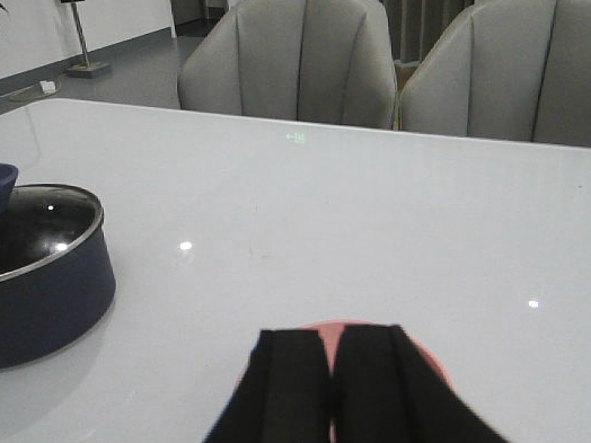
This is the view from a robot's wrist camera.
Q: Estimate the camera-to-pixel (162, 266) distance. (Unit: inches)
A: 22.7 in
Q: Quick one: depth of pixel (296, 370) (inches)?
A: 3.9 in
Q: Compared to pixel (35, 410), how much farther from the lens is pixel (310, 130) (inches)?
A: 18.9 in
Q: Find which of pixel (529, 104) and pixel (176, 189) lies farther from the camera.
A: Pixel (529, 104)
